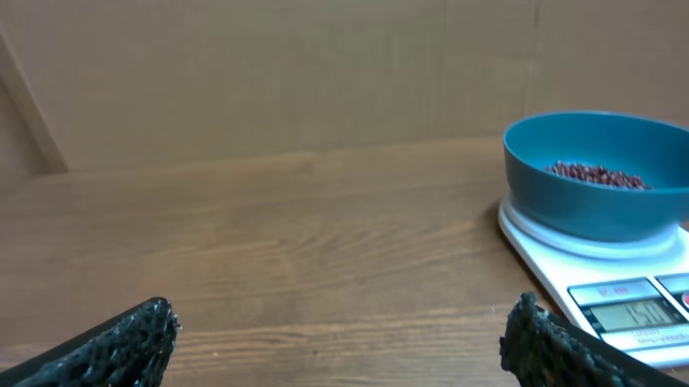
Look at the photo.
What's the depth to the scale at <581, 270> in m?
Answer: 0.288
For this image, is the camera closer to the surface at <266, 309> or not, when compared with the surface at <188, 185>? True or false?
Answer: true
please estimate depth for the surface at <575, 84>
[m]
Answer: 0.577
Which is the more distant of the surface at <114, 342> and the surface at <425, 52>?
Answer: surface at <425, 52>
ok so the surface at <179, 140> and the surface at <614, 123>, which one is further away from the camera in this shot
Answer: surface at <179, 140>
